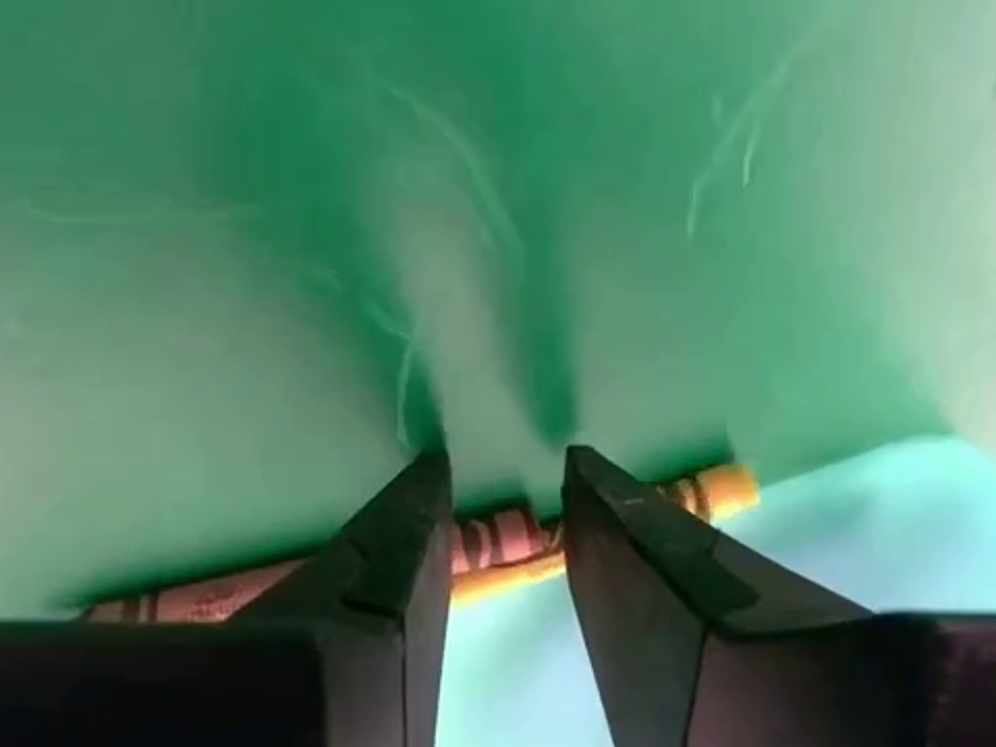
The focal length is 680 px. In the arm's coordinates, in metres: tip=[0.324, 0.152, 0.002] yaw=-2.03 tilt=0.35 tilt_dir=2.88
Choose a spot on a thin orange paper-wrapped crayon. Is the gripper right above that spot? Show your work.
Thin orange paper-wrapped crayon: at (503, 550)
Spot straight below the gripper: (517, 461)
Offset right in the picture ≈ -0.003 m
Offset up in the picture ≈ -0.014 m
Picture right, in the arm's axes = (cos(yaw), sin(yaw)) = (cos(-2.03), sin(-2.03)) = (-0.443, -0.896)
Picture up, in the arm's axes = (-sin(yaw), cos(yaw)) = (0.896, -0.443)
Move = offset right · picture right + offset up · picture up = -0.003 · (-0.443, -0.896) + (-0.014) · (0.896, -0.443) = (-0.011, 0.009) m
Goal = tip + move = (0.324, 0.152) + (-0.011, 0.009) = (0.313, 0.161) m
Distance to move = √((-0.011)² + 0.009²) = 0.014 m
Lined up (within 0.02 m)? 0.014 < 0.02, so yes
